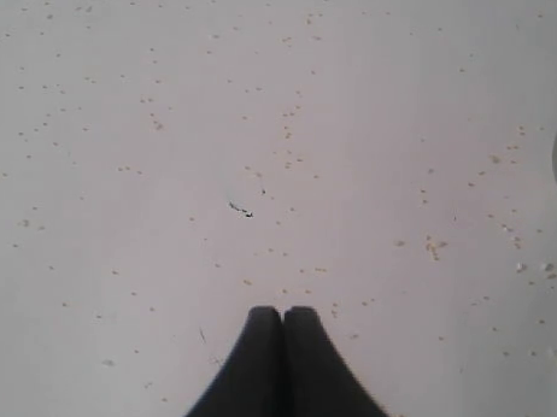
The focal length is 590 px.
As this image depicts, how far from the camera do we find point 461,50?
0.359 m

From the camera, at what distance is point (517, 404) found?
0.290 m

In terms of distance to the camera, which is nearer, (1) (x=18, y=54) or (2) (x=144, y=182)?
(2) (x=144, y=182)

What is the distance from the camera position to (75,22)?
0.398m

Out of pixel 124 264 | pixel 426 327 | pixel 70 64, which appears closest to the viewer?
pixel 426 327

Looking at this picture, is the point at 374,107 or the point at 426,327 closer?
the point at 426,327

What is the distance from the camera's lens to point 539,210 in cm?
32.1

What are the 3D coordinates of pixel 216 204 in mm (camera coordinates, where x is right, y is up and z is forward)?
(-36, 2, 342)

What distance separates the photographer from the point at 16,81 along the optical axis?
15.20 inches

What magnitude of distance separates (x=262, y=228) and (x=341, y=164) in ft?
0.194

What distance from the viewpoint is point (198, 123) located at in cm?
36.2

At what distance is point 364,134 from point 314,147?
3.1 cm

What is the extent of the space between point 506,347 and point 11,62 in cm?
34.7

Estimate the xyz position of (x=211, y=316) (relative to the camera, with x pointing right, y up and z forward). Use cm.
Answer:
(-3.6, -5.8, 31.9)

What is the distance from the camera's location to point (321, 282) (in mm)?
320

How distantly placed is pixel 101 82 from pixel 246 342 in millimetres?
317

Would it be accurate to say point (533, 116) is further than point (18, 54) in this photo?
No

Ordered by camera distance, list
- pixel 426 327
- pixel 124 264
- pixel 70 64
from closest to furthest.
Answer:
1. pixel 426 327
2. pixel 124 264
3. pixel 70 64

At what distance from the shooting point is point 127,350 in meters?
0.318

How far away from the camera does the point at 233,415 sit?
7.9cm

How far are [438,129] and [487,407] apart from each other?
151 mm

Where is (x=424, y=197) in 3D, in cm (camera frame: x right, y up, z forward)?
(8.1, 0.6, 33.0)

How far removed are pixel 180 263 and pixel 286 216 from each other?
0.213 feet
